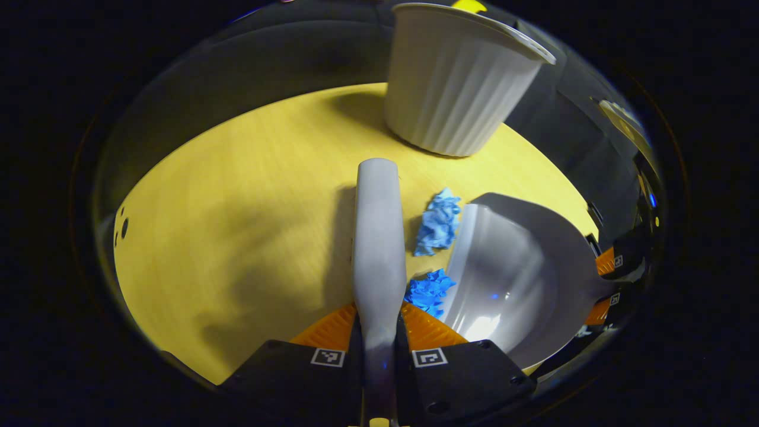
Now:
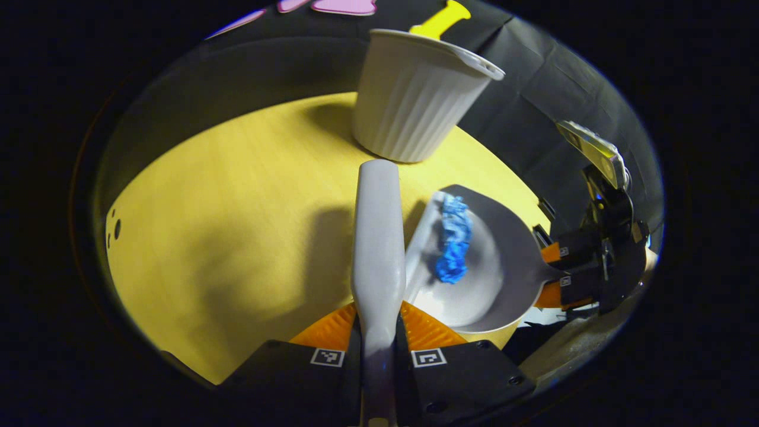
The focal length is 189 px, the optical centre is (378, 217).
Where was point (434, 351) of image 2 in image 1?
on the gripper
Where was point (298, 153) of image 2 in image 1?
[320, 145]
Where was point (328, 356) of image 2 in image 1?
on the gripper
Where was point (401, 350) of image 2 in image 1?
on the gripper
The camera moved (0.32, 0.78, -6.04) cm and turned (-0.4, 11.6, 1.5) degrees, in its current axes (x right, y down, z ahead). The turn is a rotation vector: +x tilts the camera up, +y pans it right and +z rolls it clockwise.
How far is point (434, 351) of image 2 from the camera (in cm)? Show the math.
Same point in image 1: it moves with the camera, so can't triangulate
Estimated depth ≈ 6.4 cm
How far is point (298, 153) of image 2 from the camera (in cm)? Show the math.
Same point in image 1: (320, 145)
Lens distortion: too large to triangulate
Estimated depth ≈ 26.5 cm
